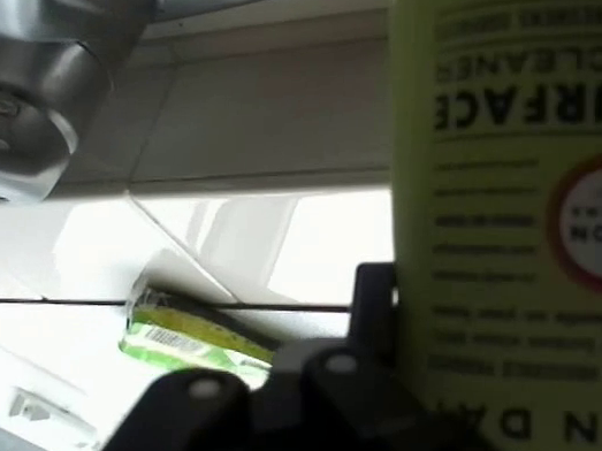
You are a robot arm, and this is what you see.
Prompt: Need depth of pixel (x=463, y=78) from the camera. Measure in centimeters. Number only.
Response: 13.5

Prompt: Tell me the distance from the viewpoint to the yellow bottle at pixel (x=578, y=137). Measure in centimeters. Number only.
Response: 12.6

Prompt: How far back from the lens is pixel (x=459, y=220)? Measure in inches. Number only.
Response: 5.3

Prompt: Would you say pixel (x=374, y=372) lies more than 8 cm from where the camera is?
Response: Yes

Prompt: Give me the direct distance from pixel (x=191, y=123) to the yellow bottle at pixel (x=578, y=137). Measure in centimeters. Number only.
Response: 31.9

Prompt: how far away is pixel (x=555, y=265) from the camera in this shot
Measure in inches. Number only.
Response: 5.0

